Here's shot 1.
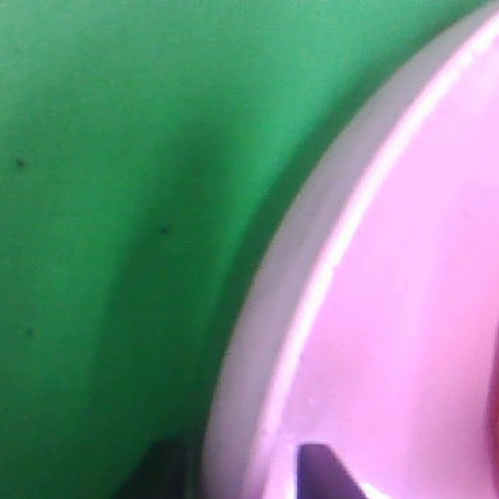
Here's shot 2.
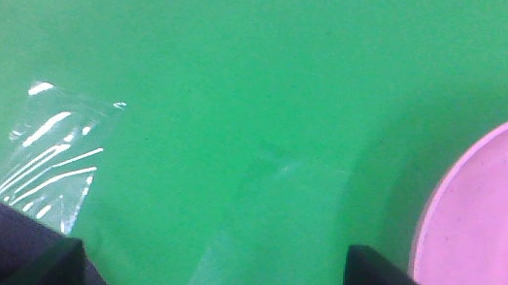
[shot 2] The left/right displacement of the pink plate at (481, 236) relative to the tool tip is 0.15 m right.
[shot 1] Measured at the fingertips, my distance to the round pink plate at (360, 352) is 0.03 m.
